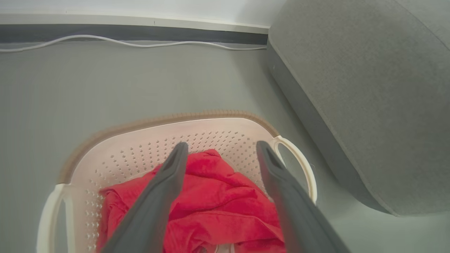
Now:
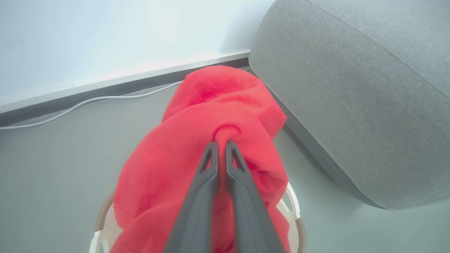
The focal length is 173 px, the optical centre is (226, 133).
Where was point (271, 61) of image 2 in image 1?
[297, 35]
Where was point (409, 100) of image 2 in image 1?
out of view
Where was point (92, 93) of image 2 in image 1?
[83, 29]
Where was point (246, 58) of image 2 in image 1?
[265, 34]
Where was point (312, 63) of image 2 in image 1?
[349, 41]
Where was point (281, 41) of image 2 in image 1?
[315, 12]
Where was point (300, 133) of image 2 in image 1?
[311, 121]
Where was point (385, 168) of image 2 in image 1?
[405, 168]
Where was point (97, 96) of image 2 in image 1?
[87, 34]
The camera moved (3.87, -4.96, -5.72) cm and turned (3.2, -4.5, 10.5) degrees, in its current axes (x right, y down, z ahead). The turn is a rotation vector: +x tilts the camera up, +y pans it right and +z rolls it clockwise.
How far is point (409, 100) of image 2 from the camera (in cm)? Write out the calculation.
Same point in image 1: out of view, so can't triangulate
Depth by eye ≈ 26.1 cm
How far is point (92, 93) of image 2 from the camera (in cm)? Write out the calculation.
Same point in image 1: (83, 29)
Lens distortion: too large to triangulate
Depth by eye ≈ 50.6 cm
